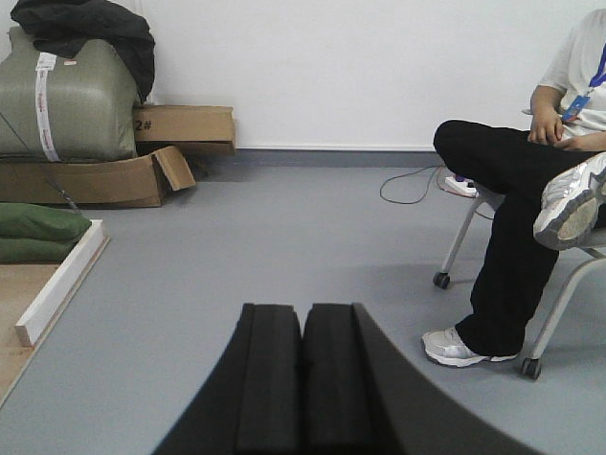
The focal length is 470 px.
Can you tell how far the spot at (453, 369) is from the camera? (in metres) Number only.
1.364

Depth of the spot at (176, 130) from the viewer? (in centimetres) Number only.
230.6

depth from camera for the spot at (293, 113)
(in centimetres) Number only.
258.4

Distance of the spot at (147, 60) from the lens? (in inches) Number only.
88.7

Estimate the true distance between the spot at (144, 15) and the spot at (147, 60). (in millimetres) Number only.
258

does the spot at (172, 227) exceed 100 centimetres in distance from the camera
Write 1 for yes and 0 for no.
1

